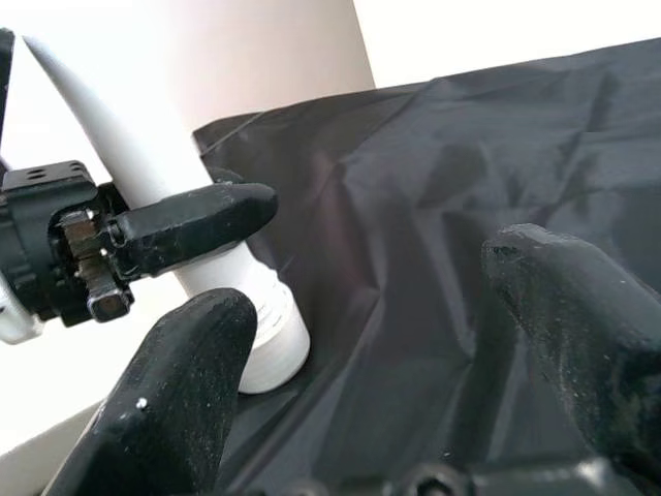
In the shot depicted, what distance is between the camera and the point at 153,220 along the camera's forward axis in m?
0.171

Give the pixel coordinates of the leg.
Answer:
[124,135]

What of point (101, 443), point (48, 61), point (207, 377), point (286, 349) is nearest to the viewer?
point (101, 443)

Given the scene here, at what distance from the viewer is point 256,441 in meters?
0.207

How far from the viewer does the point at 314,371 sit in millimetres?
241

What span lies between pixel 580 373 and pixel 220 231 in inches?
5.85

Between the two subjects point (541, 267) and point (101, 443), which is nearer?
point (101, 443)

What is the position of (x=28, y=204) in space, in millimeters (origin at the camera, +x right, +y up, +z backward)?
(-120, 16, -165)

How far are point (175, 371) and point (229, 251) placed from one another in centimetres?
13.9

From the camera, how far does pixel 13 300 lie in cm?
16.5

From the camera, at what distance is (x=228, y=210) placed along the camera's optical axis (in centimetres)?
18.5

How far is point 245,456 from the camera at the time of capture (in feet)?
0.664

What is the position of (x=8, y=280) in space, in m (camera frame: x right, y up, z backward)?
(-0.124, -0.014, -0.161)

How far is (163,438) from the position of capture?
0.062 meters

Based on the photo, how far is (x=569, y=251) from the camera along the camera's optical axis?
0.254 ft

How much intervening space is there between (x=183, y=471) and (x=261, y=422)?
0.533ft

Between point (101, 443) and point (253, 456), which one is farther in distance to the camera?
point (253, 456)
